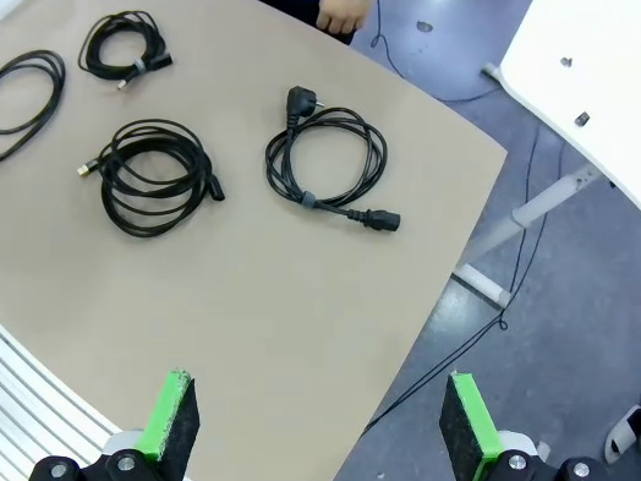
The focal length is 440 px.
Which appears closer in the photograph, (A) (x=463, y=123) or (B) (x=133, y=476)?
(B) (x=133, y=476)

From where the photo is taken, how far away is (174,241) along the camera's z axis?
1.614 feet

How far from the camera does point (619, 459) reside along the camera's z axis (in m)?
1.39

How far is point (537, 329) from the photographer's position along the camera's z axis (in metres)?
1.51

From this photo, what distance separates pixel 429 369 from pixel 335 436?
3.418 feet

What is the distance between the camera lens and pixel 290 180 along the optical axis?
20.72 inches

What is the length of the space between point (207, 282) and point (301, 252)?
114 millimetres

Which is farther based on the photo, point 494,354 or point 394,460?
point 494,354

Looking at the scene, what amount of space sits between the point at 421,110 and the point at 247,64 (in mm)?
258

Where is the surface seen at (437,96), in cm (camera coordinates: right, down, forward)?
(50.0, -62.1, 178.1)

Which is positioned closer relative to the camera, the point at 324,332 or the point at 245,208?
the point at 324,332

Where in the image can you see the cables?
[153, 173]

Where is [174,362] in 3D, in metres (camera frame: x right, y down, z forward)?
(-0.159, 0.132, 0.448)

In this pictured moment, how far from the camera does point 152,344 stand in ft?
1.48

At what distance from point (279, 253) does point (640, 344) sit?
6.210 ft

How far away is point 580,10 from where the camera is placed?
2.743 ft

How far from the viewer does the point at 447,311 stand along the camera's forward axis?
1477 mm

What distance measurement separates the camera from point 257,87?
0.58 m
